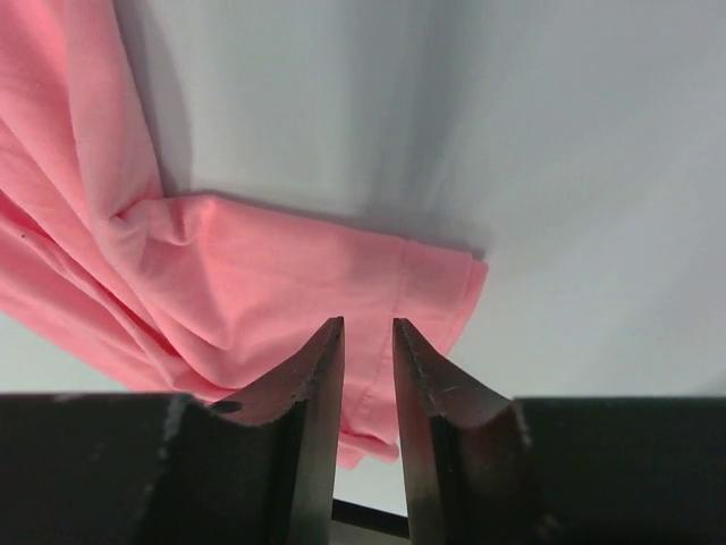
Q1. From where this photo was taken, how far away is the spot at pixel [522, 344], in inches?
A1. Approximately 7.6 in.

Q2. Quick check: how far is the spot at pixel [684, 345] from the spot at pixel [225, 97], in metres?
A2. 0.205 m or so.

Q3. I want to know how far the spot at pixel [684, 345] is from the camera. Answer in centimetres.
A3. It's 18.1 cm away.

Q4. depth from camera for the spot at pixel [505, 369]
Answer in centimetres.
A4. Depth: 20.6 cm.

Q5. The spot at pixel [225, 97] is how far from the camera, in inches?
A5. Around 5.6 in.

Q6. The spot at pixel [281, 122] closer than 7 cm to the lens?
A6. No.

